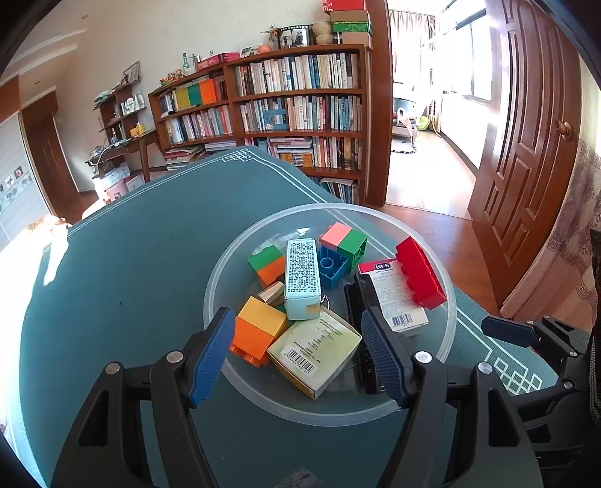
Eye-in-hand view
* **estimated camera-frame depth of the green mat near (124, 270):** 0.263 m
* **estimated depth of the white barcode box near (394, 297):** 0.181 m
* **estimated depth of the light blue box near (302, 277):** 0.153 m
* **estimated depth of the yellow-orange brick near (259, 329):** 0.152 m
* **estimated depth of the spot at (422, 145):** 2.735 m
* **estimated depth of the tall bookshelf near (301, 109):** 1.139 m
